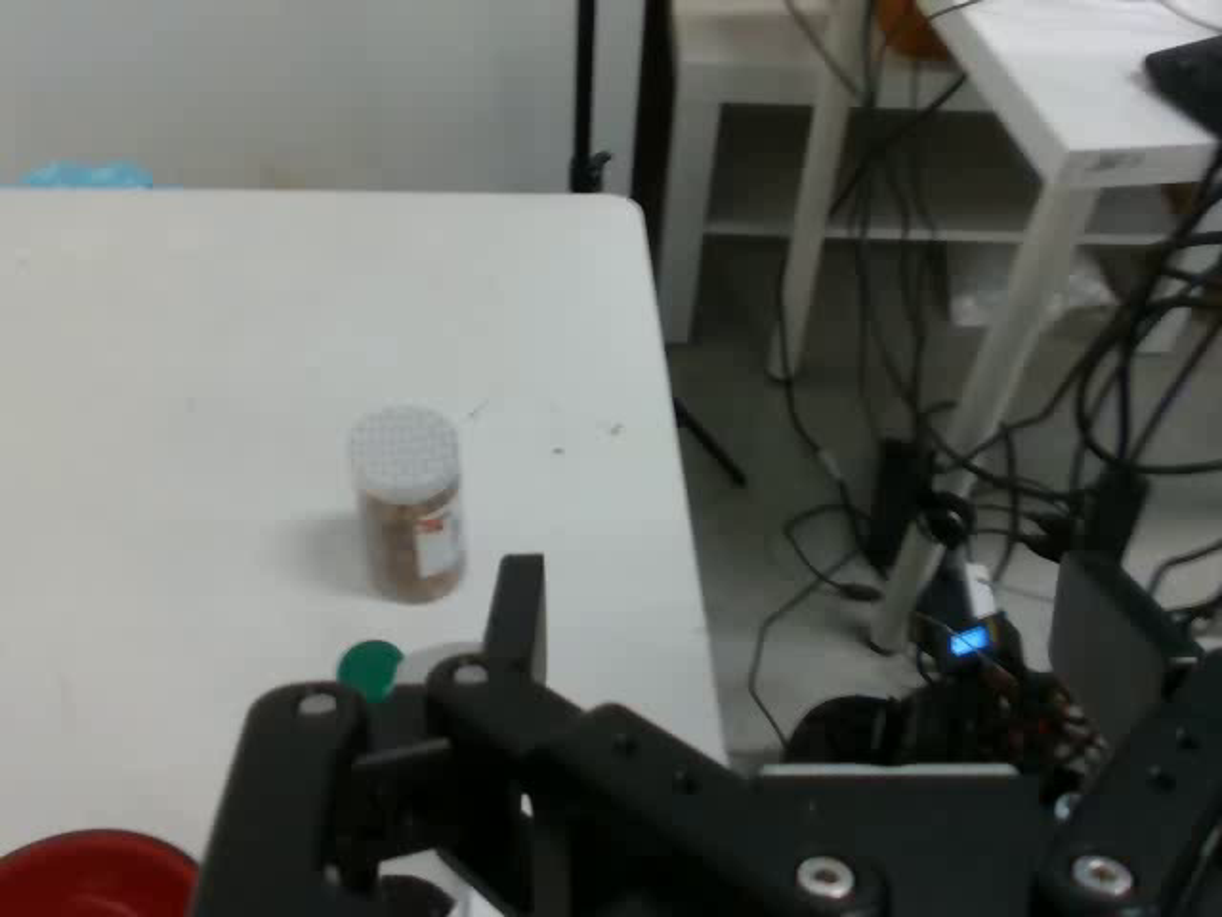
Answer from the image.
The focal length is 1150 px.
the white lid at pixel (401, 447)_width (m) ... 0.060
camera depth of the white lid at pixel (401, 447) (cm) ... 66.0
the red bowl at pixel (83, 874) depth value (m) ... 0.570
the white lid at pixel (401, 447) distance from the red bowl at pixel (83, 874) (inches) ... 10.5
